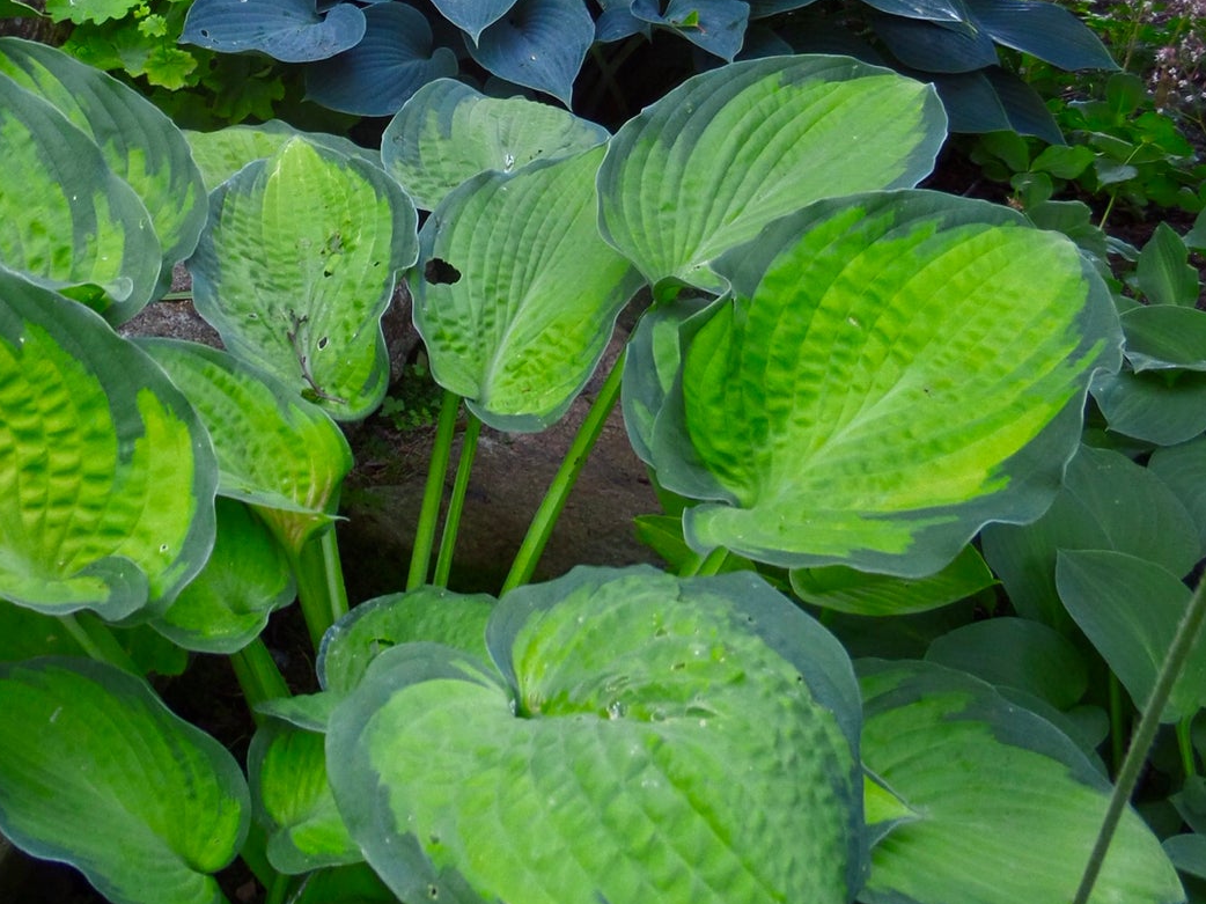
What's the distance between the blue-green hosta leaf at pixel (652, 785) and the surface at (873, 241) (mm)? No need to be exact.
314 mm
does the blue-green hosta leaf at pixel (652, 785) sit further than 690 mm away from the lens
nope
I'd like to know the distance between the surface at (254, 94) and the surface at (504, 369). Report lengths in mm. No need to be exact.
687 mm
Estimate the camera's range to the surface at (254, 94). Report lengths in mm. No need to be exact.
1436 mm
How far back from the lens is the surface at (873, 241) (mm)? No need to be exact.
713 mm
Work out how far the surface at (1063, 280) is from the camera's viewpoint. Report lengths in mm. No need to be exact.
686 mm
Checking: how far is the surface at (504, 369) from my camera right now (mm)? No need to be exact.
853 mm
